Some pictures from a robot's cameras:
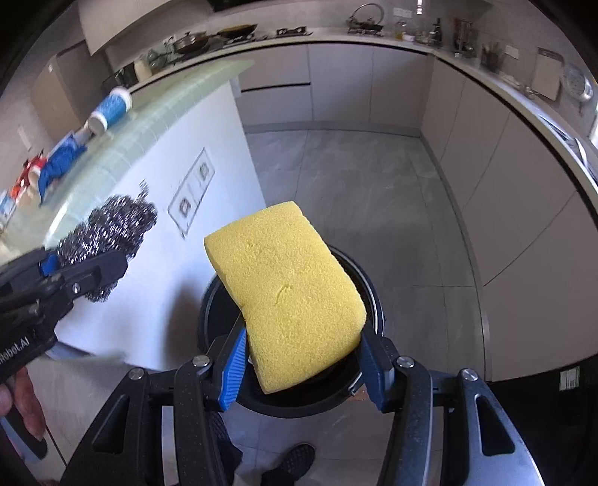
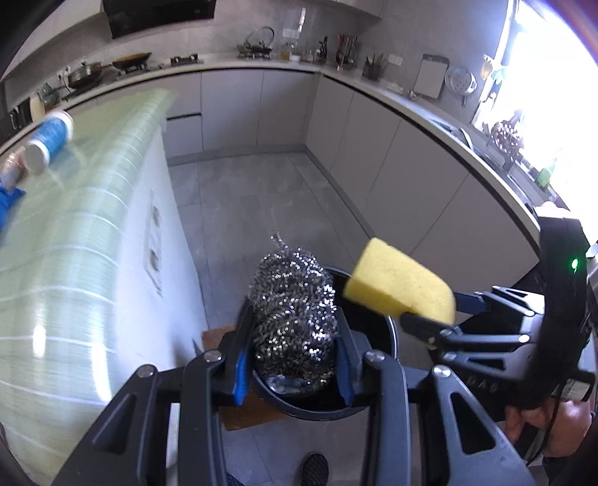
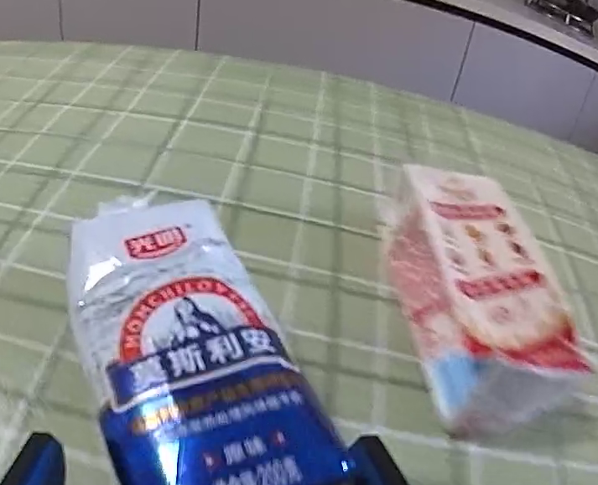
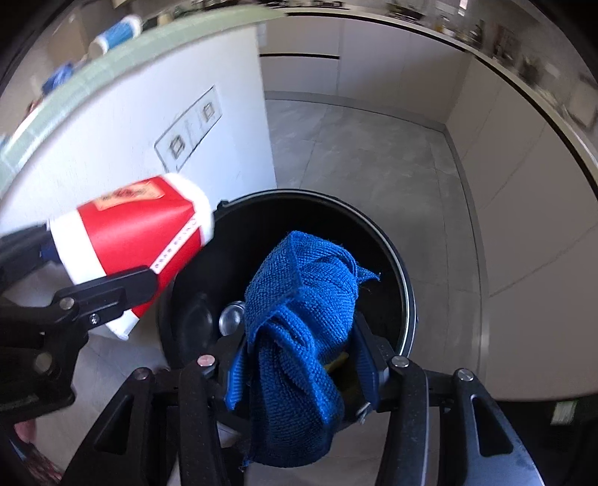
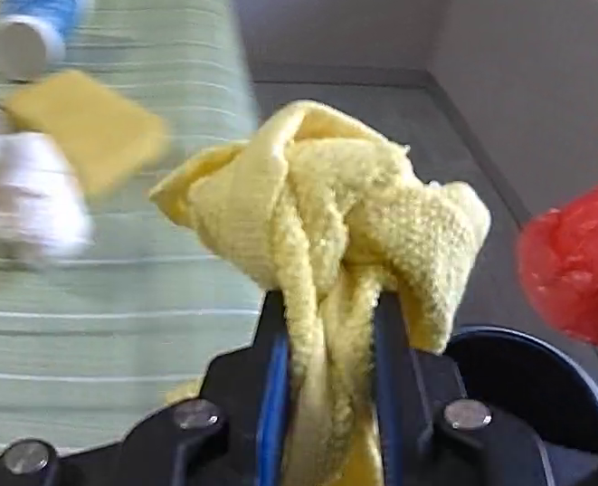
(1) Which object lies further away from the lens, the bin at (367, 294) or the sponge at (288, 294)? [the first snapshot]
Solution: the bin
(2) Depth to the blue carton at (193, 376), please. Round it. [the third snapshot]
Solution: 4 inches
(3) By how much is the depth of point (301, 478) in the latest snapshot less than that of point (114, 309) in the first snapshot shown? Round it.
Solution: 5 inches
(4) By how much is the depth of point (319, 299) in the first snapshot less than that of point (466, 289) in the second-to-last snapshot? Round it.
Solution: 30 inches
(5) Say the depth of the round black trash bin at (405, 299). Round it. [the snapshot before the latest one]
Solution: 7 inches
